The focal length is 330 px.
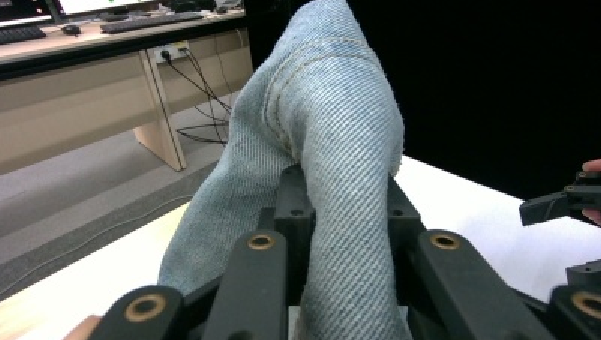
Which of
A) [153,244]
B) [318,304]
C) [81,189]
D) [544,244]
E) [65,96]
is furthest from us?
[81,189]

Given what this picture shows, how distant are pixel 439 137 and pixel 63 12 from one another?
5.793 feet

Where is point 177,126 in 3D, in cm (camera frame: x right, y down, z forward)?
(-88.5, -31.4, 234.3)

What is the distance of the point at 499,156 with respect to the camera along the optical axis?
1.023 meters

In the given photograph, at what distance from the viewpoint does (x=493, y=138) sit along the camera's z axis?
3.309ft

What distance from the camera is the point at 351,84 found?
86mm

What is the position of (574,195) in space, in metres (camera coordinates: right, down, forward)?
(0.248, 0.023, 0.288)

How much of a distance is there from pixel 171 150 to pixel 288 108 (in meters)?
1.857

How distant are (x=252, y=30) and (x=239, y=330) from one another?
141.9 centimetres

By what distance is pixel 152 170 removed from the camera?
1.920m

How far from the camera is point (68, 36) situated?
137.5 centimetres

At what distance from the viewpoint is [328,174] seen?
7.9 centimetres

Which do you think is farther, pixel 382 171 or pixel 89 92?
pixel 89 92

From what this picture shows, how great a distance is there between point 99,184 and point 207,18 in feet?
3.596

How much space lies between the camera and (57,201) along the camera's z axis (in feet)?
5.633

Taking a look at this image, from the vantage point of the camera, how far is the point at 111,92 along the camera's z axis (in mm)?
1438

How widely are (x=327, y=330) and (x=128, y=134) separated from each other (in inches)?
102.53

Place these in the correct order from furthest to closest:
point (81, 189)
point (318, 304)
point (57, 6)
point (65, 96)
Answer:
point (81, 189)
point (57, 6)
point (65, 96)
point (318, 304)

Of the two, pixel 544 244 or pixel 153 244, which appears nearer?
pixel 544 244

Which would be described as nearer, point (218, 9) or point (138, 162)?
point (218, 9)

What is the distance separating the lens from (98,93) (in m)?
1.404

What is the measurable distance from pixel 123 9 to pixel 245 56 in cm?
66.2

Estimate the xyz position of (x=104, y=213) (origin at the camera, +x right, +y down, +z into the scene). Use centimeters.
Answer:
(-97.3, 21.5, 161.2)
